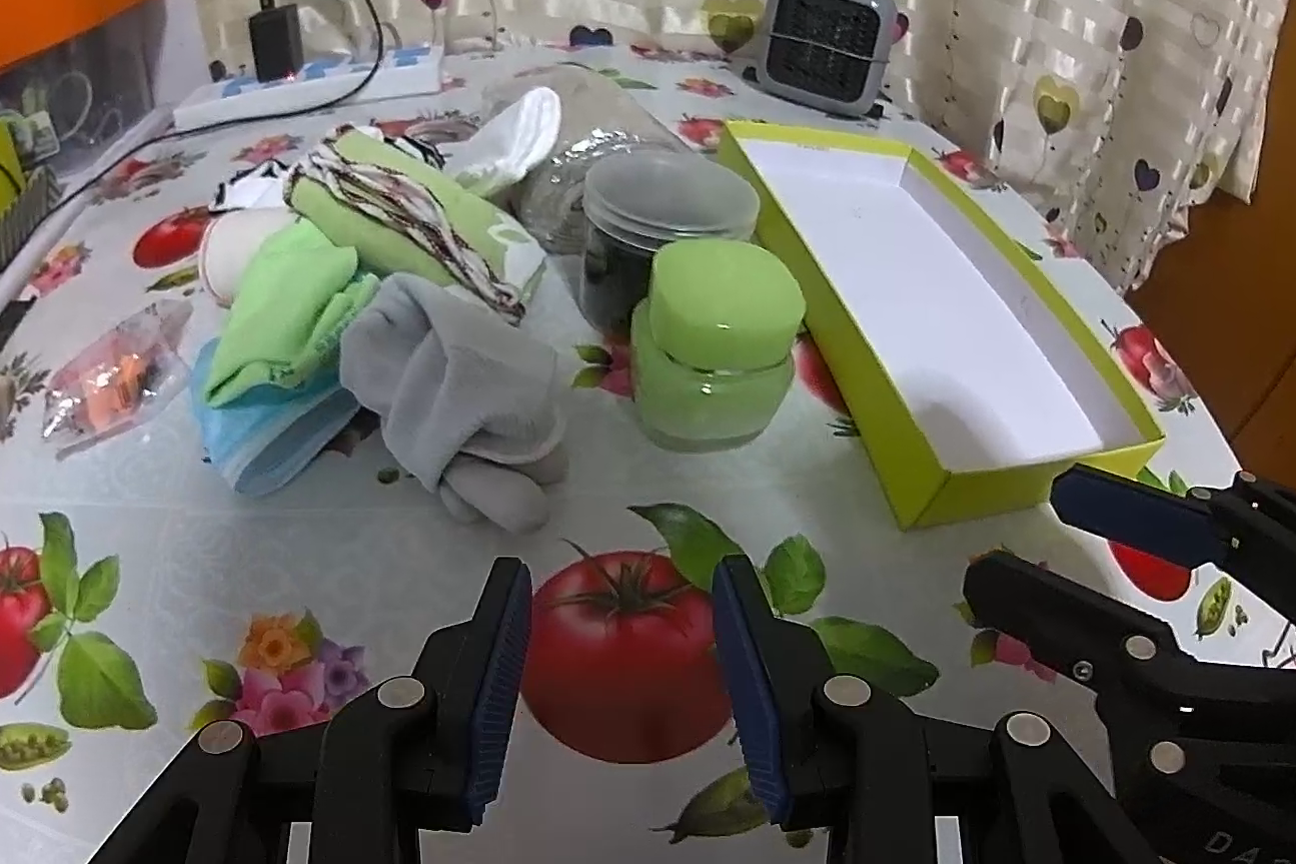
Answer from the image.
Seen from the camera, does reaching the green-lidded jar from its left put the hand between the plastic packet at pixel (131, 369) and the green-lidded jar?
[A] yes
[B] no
[A]
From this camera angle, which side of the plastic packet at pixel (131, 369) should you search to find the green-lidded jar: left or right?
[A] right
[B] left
[A]
